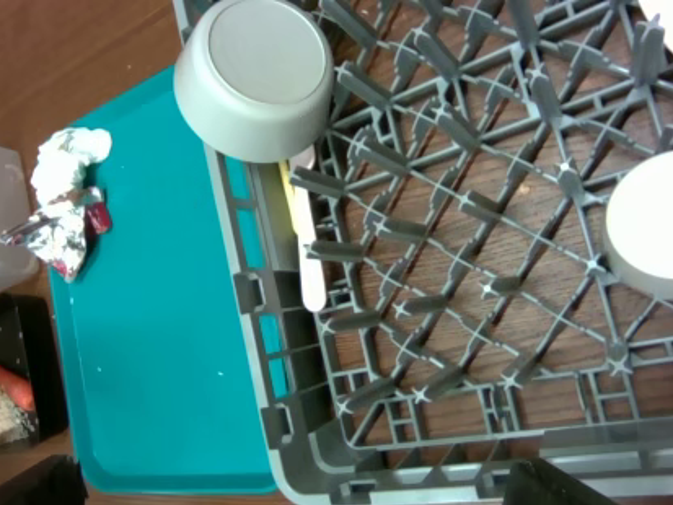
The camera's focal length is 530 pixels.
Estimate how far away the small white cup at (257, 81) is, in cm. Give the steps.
Real size ≈ 10.8 cm
Edge pixels: (175, 81), (331, 81)
Size in pixels = 331 − 175 = 156 px
Distance from the camera = focal length × real size / size in pixels = 530 × 10.8 / 156 = 36.7 cm
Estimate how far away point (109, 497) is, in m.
0.595
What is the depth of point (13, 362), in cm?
68.5
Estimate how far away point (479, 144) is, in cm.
36.6
